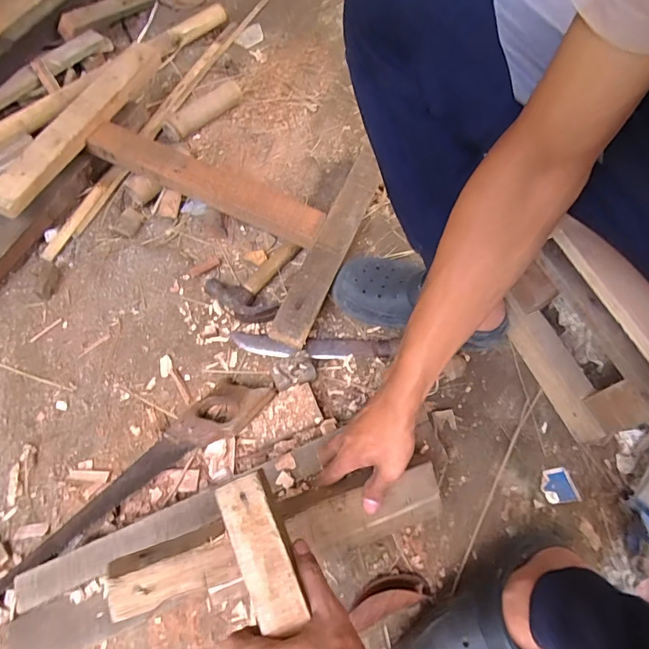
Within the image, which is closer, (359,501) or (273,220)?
(359,501)

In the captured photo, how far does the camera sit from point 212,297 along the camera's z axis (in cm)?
71.0

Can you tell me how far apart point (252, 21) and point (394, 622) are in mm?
1271

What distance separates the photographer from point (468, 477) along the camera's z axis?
635mm

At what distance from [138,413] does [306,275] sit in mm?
328

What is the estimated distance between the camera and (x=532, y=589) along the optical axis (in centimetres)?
48.3

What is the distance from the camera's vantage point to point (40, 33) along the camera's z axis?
827mm

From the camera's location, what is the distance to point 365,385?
0.676m

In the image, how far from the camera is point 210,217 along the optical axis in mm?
797

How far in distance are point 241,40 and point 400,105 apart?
0.835 meters

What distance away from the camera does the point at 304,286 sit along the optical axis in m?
0.682

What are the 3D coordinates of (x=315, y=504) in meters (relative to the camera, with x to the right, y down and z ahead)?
(-0.012, 0.184, 0.470)

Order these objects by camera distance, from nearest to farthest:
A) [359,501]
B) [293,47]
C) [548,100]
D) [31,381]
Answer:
[548,100]
[359,501]
[31,381]
[293,47]

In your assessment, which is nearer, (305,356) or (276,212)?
(305,356)

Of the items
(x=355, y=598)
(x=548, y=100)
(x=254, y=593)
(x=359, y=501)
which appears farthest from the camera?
(x=355, y=598)

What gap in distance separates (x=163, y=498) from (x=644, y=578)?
0.607 meters

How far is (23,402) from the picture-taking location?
63.3cm

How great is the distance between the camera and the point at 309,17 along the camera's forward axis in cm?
110.9

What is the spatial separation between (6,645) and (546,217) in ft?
2.275

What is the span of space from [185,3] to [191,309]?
2.955 feet

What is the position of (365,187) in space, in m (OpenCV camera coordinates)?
(0.073, -0.253, 0.774)

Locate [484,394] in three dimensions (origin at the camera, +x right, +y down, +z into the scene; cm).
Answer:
(24.4, 10.3, 69.8)
